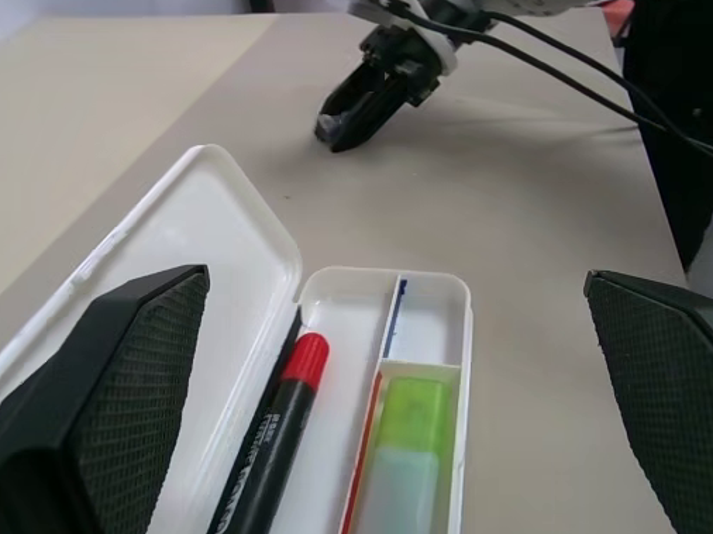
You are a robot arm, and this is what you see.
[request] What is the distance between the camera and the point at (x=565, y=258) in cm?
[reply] ~30.4 cm
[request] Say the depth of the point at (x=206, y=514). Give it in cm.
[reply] ~19.9 cm
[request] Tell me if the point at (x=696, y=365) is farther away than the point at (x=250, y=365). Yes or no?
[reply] No
